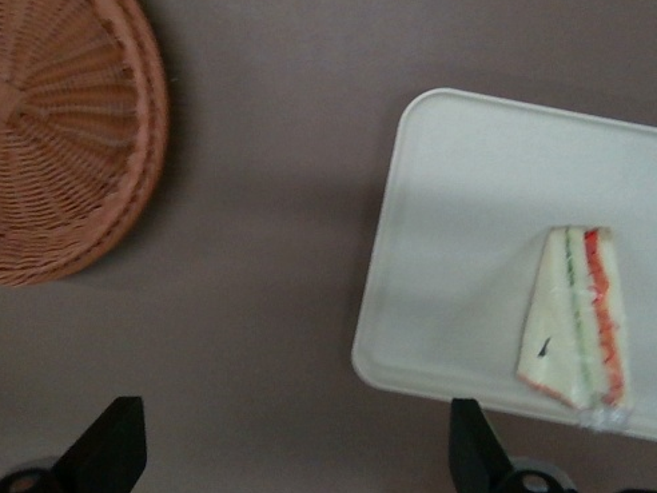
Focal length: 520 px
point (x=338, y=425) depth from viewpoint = 49.5cm
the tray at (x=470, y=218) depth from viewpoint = 42.2cm
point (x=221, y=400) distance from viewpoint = 49.9cm
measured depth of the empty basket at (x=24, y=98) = 42.0cm
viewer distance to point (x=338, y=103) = 40.8cm
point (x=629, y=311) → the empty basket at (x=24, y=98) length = 53.2cm
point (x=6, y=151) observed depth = 43.5cm
